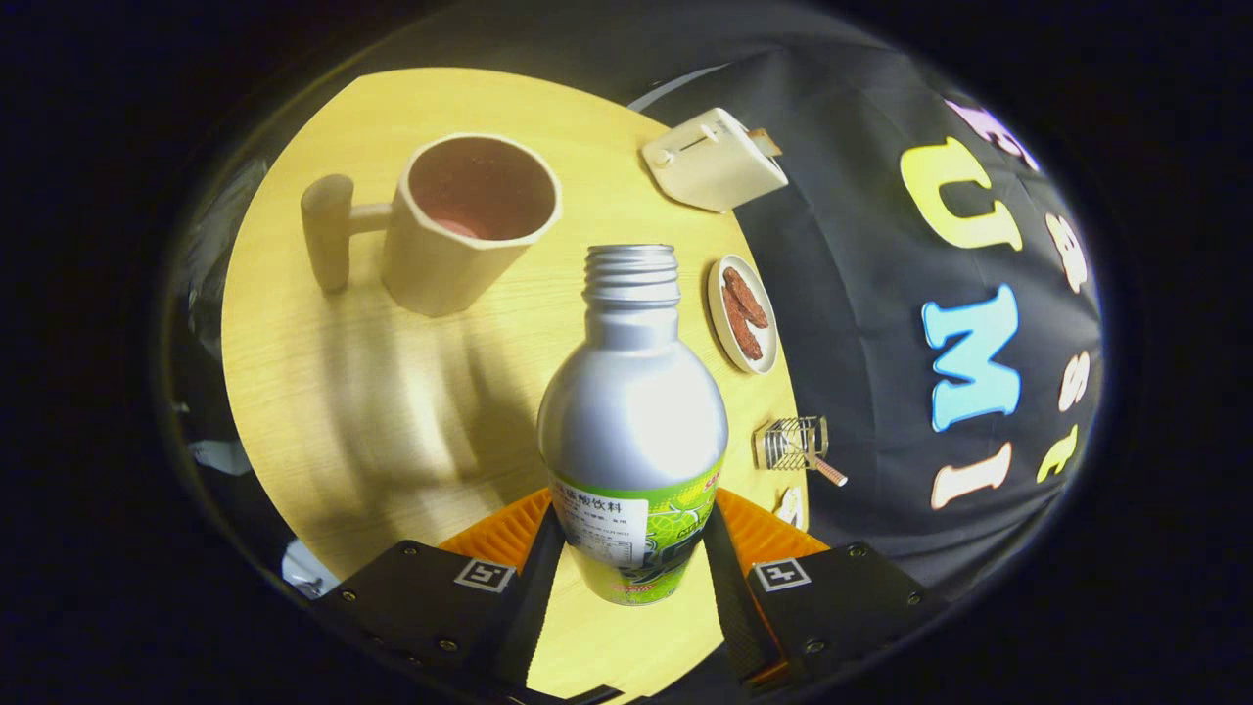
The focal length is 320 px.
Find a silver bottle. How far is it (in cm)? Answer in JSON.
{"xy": [631, 411], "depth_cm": 8.2}
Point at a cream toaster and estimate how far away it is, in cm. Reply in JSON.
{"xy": [713, 158], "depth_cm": 34.6}
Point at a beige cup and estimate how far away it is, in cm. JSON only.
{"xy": [469, 221], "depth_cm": 18.9}
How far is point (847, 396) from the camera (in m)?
0.638
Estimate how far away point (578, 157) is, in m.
0.324
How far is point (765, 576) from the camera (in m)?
0.065
